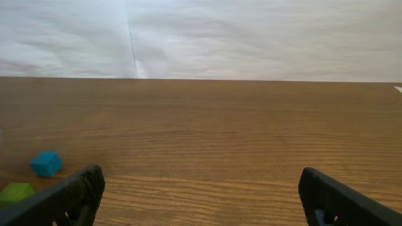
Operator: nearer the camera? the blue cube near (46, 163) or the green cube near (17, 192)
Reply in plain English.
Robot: Between the blue cube near (46, 163) and the green cube near (17, 192), the one that comes first in depth is the green cube.
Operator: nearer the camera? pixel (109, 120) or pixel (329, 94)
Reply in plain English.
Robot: Between pixel (109, 120) and pixel (329, 94), the one that comes first in depth is pixel (109, 120).
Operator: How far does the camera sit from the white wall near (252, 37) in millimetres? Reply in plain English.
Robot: The distance between the lens and the white wall near (252, 37) is 558 mm.
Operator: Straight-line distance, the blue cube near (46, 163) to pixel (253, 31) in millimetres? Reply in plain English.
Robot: A straight line from the blue cube near (46, 163) to pixel (253, 31) would be 538 mm long.
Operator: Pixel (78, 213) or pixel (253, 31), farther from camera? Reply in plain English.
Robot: Given pixel (78, 213) and pixel (253, 31), the farther one from the lens is pixel (253, 31).
